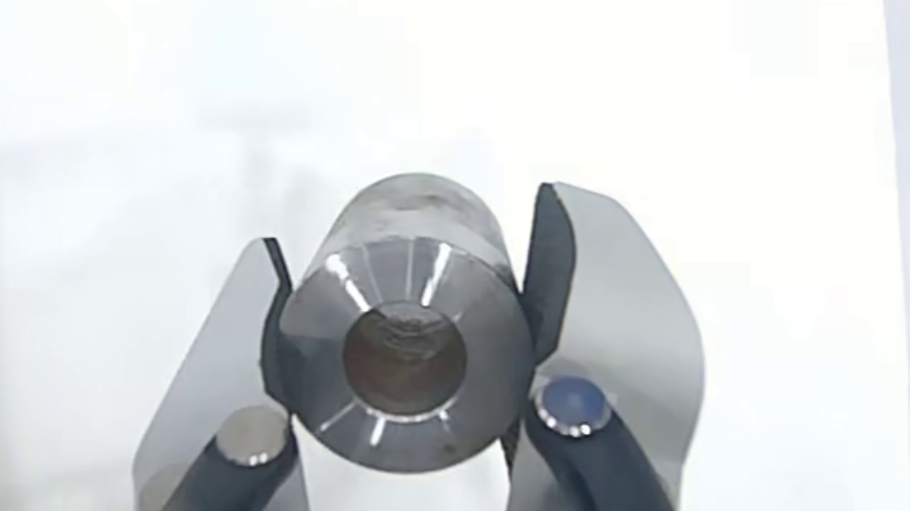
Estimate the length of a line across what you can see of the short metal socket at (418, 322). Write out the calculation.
Actual size ≈ 3.4 cm
Endpoints: (282, 360), (517, 295)
Size in pixels = √((517 - 282)² + (360 - 295)²) = 244 px
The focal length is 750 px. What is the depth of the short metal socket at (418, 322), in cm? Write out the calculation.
Distance from the camera = focal length × actual size / size in pixels = 750 × 3.4 / 244 = 10.5 cm
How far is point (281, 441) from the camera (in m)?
0.085
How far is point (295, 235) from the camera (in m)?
0.217
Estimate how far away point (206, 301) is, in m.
0.220
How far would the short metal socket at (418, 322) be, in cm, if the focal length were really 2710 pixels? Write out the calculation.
Distance from the camera = focal length × actual size / size in pixels = 2710 × 3.4 / 244 = 37.8 cm
